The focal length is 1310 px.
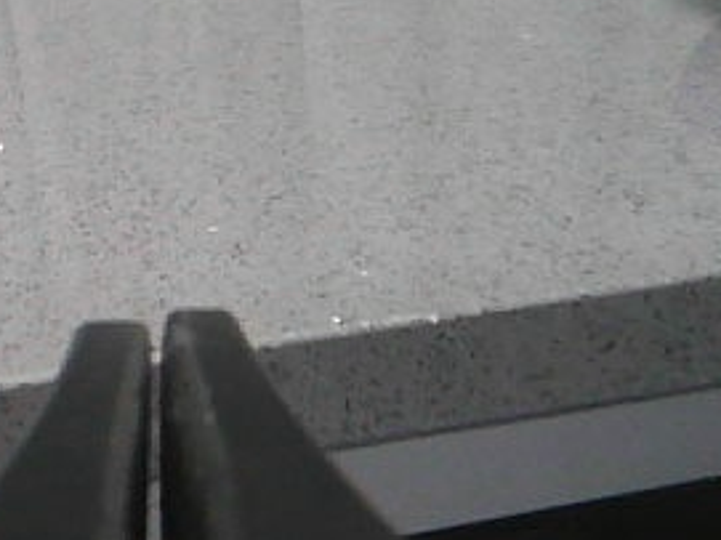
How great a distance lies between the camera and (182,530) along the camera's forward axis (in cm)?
10.6

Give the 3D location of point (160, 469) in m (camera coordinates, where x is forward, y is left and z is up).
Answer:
(0.116, 0.017, -0.017)

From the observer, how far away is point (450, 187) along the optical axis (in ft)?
1.651

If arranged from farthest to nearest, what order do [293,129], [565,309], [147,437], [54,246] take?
[293,129] → [54,246] → [565,309] → [147,437]

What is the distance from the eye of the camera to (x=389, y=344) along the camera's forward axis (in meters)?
0.417

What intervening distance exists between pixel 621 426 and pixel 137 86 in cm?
27.4

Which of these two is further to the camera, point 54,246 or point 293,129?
point 293,129

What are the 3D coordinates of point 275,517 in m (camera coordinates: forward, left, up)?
(0.087, 0.006, -0.015)

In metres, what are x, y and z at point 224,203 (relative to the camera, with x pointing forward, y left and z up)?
(0.494, 0.050, 0.024)

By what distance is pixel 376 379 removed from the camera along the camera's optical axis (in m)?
0.421

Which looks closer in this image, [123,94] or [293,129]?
[293,129]

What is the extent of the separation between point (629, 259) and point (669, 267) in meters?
0.013

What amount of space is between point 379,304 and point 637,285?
80 millimetres

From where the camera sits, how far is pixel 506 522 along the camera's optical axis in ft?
1.558

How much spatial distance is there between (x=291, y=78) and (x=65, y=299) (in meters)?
0.227

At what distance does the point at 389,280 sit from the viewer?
0.439 meters

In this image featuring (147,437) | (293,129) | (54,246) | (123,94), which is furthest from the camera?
(123,94)

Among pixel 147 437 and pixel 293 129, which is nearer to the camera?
pixel 147 437

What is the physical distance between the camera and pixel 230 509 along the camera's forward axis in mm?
88

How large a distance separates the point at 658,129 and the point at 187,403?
1.549 ft

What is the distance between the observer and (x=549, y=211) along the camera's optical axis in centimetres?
48.5

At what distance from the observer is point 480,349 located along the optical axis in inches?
16.81

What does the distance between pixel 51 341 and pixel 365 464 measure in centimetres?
10.8
